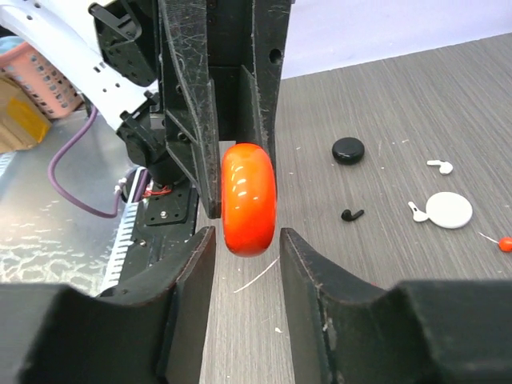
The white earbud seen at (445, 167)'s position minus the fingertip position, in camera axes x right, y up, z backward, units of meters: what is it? [0.271, 0.057, -0.284]
